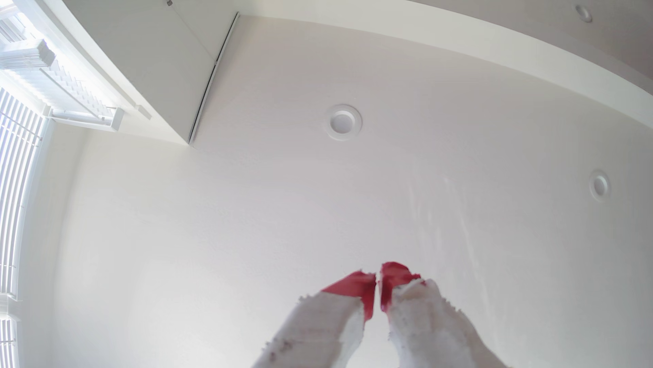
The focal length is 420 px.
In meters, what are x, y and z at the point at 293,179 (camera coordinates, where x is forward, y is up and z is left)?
(0.527, 0.016, 0.062)

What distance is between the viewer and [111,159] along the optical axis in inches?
21.74

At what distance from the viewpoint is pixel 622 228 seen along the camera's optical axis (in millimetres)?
489

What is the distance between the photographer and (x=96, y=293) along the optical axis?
513 millimetres

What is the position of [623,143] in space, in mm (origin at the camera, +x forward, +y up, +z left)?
(515, 78, -444)

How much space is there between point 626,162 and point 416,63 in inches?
14.60

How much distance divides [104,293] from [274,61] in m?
0.428

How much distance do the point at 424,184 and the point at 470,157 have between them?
0.072m

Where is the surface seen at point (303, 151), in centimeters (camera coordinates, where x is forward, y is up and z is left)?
(53.3, 5.3, 5.0)

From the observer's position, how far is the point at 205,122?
1.799 feet

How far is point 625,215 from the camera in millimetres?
492

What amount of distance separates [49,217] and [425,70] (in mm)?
661

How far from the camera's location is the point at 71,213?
0.544 meters

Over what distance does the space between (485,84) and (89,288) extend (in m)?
0.660

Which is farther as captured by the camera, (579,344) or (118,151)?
(118,151)

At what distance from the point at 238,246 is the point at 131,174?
20.3 cm

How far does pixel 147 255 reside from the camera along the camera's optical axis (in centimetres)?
51.8

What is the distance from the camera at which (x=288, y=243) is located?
0.511 meters

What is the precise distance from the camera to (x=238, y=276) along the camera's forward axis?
507mm
